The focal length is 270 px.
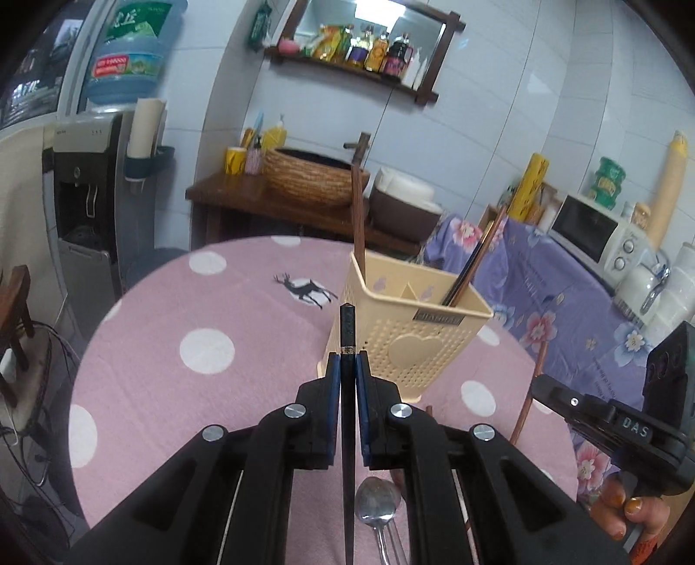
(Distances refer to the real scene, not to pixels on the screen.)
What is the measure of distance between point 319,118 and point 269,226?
0.53m

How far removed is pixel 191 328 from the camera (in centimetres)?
29.7

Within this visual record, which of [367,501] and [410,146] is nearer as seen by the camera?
[367,501]

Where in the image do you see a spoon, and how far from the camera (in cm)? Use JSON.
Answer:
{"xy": [377, 504], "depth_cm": 19.3}

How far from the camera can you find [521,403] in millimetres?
361

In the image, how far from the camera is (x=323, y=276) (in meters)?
0.50

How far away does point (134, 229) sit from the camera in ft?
2.17

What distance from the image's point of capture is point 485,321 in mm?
238

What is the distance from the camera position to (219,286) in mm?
380

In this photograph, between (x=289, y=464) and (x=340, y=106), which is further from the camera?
(x=340, y=106)

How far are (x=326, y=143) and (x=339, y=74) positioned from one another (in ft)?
1.11

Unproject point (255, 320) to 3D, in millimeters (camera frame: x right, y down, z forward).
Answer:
(-127, 40, 349)

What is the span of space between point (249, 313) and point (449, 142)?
3.920ft

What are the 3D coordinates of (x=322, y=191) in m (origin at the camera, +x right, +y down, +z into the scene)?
(-0.078, -0.308, 0.780)

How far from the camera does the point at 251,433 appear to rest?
0.227ft

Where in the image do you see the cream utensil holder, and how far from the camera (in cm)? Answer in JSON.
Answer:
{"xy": [408, 334], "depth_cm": 23.0}

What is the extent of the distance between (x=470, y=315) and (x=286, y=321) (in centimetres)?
24.6

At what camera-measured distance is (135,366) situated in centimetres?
21.9

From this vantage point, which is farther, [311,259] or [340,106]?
[340,106]

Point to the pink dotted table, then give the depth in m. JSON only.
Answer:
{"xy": [182, 391], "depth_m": 0.226}
